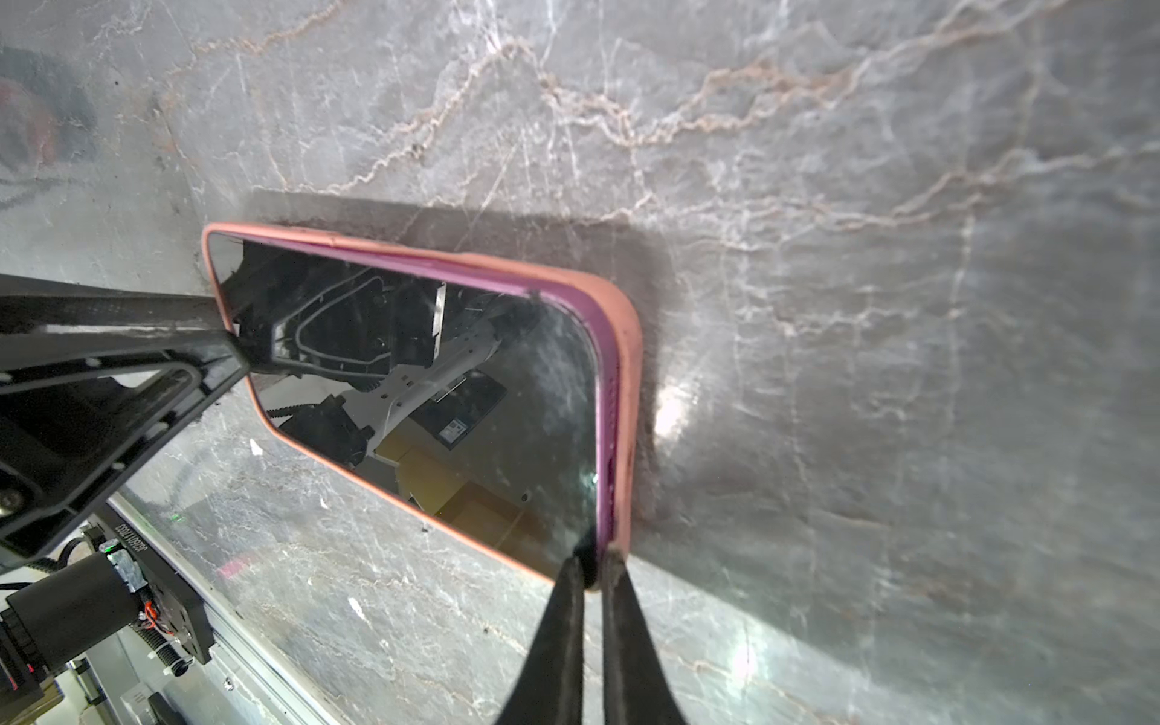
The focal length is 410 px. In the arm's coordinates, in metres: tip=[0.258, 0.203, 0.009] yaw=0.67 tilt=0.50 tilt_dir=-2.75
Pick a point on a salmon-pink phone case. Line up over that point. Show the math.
Salmon-pink phone case: at (627, 376)
Going straight down, the gripper lands at: (593, 576)
Error right in the image ≈ 0.005 m
Error up in the image ≈ 0.045 m
Image right, in the arm's axes = (cos(yaw), sin(yaw)) = (cos(0.67), sin(0.67)) = (0.784, 0.621)
Image up, in the arm's axes = (-sin(yaw), cos(yaw)) = (-0.621, 0.784)
Move = error right × image right + error up × image up = 0.005 × (0.784, 0.621) + 0.045 × (-0.621, 0.784) = (-0.024, 0.038) m
New position = tip + move = (0.258, 0.203) + (-0.024, 0.038) = (0.234, 0.241) m
Distance to move = √((-0.024)² + 0.038²) = 0.045 m
Lined up before moving (within 0.02 m)? 0.045 ≥ 0.02, so no
